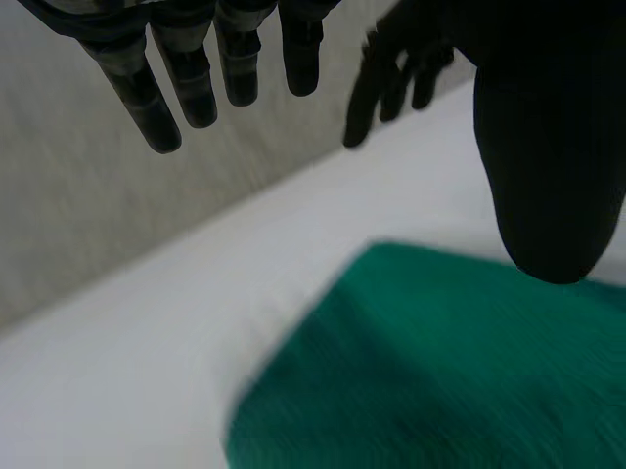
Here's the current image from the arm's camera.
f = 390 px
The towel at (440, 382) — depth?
22.2 centimeters
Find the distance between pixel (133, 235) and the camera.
66.6 centimeters
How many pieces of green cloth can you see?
I can see one piece of green cloth.
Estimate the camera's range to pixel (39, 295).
62.9 centimeters
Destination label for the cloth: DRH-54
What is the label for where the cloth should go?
The cloth should go to the place labelled DRH-54.
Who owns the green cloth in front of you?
I can't tell who owns the green cloth from what I see.
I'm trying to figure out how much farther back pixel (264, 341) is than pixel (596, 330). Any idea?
10.7 centimeters
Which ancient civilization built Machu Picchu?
The Inca
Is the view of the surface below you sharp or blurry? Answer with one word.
Blurry
